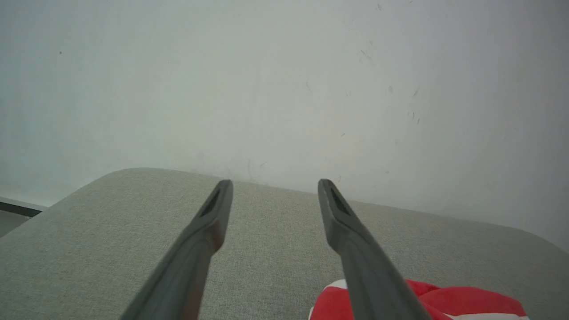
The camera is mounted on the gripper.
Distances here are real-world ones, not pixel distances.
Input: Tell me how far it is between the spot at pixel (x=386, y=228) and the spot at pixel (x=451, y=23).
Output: ~48.0 cm
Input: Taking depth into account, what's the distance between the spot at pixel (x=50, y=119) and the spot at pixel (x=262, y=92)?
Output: approx 63.6 cm
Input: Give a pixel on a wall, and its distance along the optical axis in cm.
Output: (x=284, y=88), 55.1 cm
